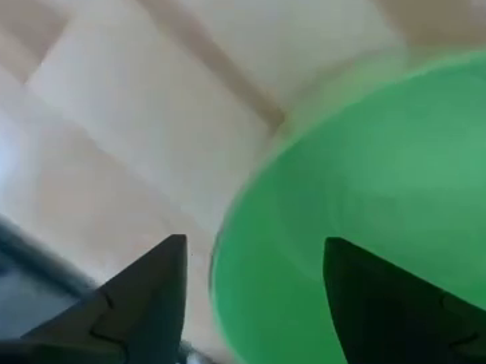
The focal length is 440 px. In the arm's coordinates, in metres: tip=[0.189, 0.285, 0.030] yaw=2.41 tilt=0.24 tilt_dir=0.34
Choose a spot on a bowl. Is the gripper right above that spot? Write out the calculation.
Bowl: at (427, 214)
Going straight down, the gripper lands at: (260, 192)
Offset right in the picture ≈ 0.054 m
Offset up in the picture ≈ -0.011 m
Picture right, in the arm's axes = (cos(yaw), sin(yaw)) = (cos(2.41), sin(2.41)) = (-0.744, 0.668)
Picture up, in the arm's axes = (-sin(yaw), cos(yaw)) = (-0.668, -0.744)
Move = offset right · picture right + offset up · picture up = 0.054 · (-0.744, 0.668) + (-0.011) · (-0.668, -0.744) = (-0.033, 0.044) m
Target = tip + move = (0.189, 0.285) + (-0.033, 0.044) = (0.156, 0.329) m
Length of the move = √((-0.033)² + 0.044²) = 0.055 m
Lined up (within 0.02 m)? 0.055 ≥ 0.02, so no
